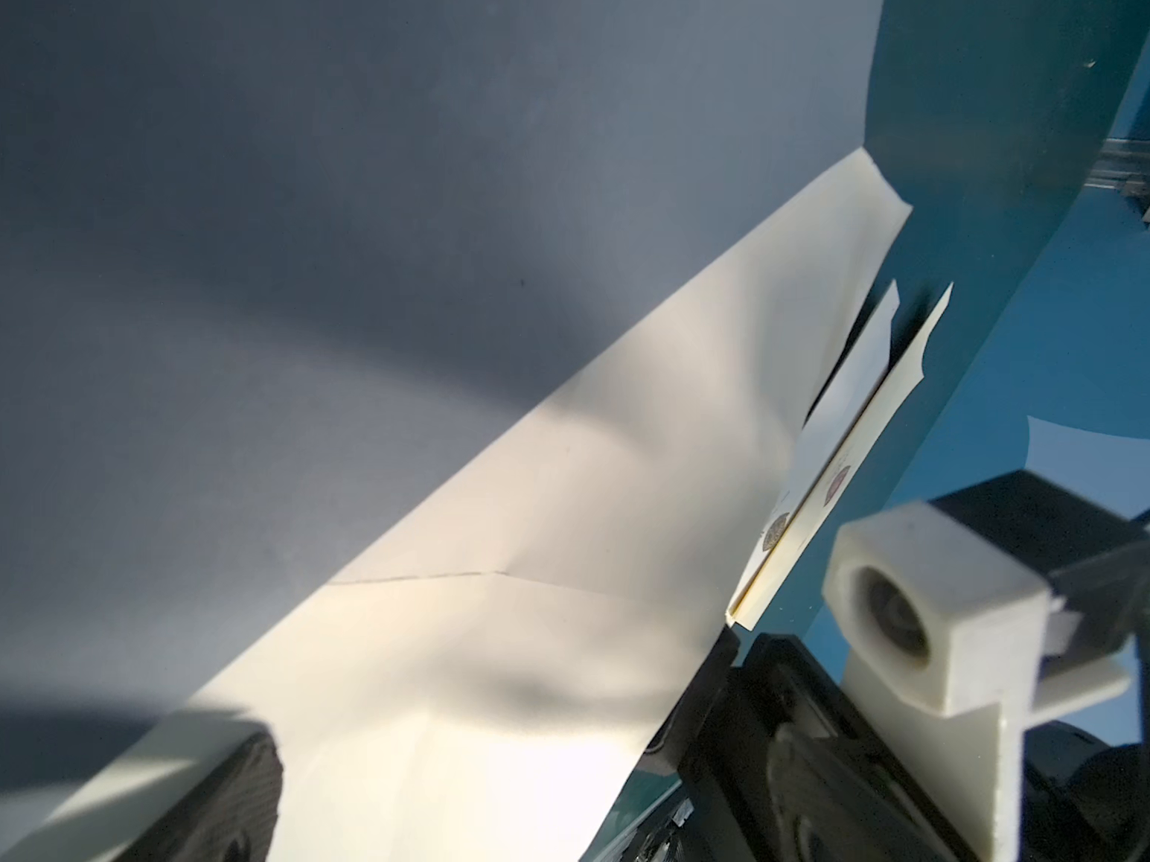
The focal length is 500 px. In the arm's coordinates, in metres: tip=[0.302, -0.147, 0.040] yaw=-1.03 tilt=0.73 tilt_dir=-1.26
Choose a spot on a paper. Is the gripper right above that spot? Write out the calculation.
Paper: pixel (461, 689)
Spot straight below the gripper: (440, 626)
Error right in the picture ≈ 0.003 m
Error up in the picture ≈ -0.028 m
Picture right, in the arm's axes = (cos(yaw), sin(yaw)) = (cos(-1.03), sin(-1.03)) = (0.515, -0.857)
Picture up, in the arm's axes = (-sin(yaw), cos(yaw)) = (0.857, 0.515)
Move = error right × picture right + error up × picture up = 0.003 × (0.515, -0.857) + (-0.028) × (0.857, 0.515) = (-0.022, -0.017) m
Target = tip + move = (0.302, -0.147) + (-0.022, -0.017) = (0.280, -0.164) m
Length of the move = √((-0.022)² + (-0.017)²) = 0.028 m
Lined up (within 0.02 m)? 0.028 ≥ 0.02, so no
